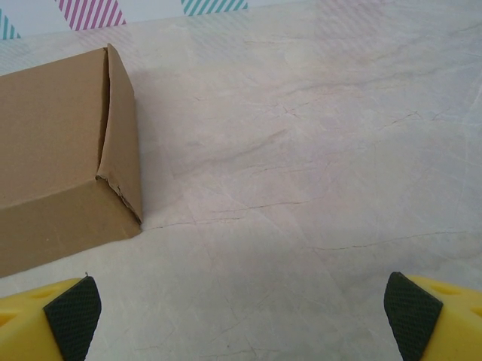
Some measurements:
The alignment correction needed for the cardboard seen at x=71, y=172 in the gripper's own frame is 3.8 in to the left and 0.2 in up.
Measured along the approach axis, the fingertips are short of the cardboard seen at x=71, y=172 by 3.2 in.
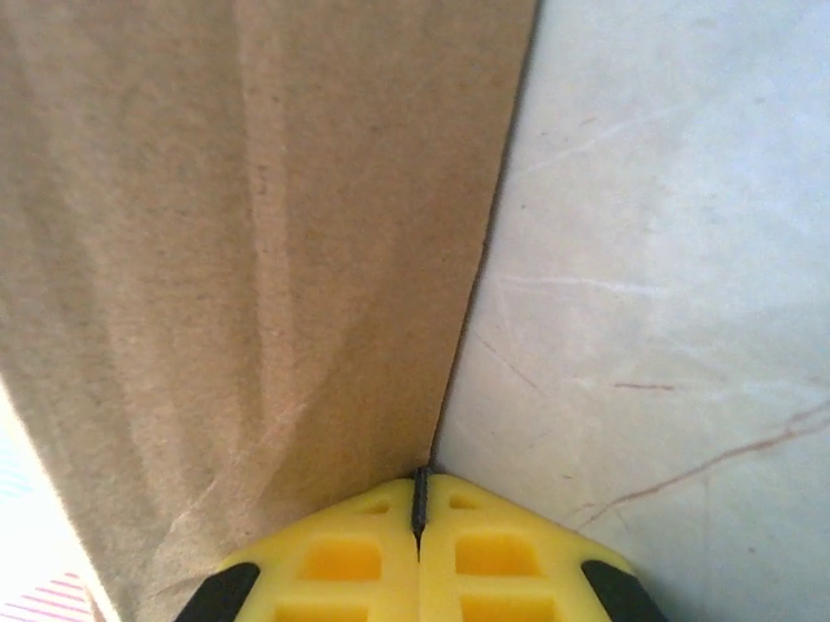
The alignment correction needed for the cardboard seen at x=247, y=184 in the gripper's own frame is 0.6 in to the left and 2.5 in up.
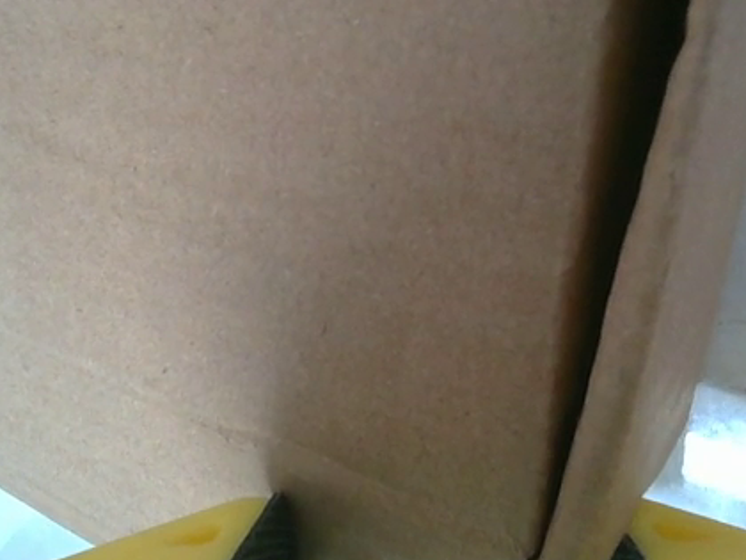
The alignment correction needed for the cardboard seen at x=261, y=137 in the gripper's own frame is 0.7 in to the left and 2.1 in up.
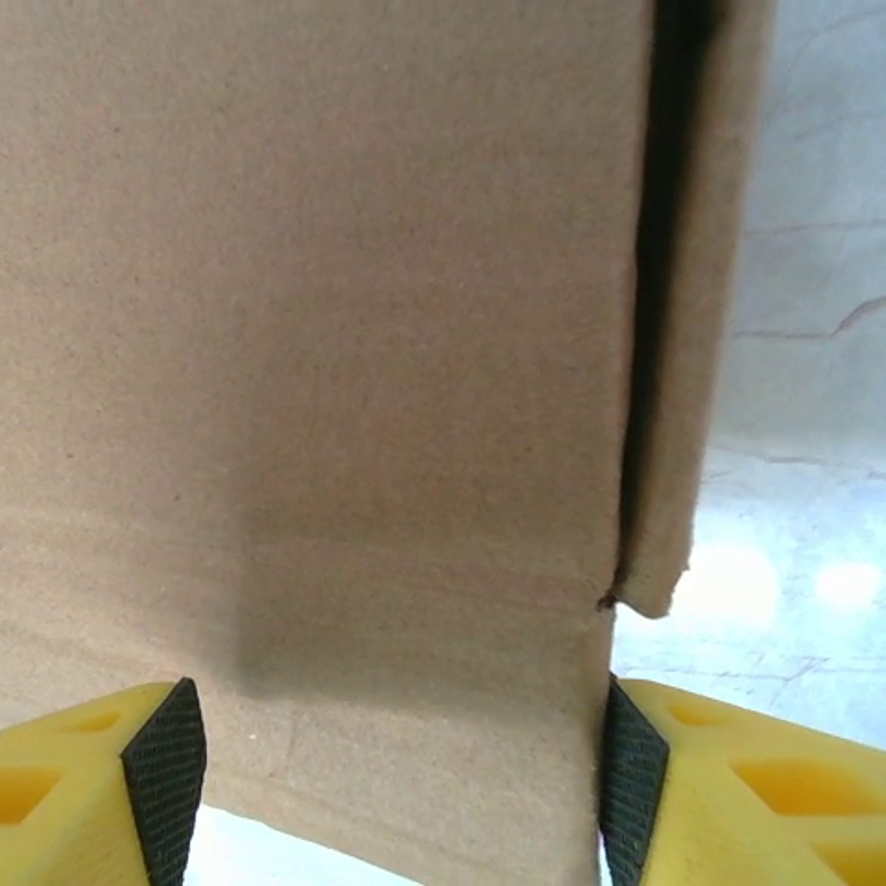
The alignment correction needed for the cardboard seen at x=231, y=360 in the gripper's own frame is 0.8 in to the left and 1.7 in up.
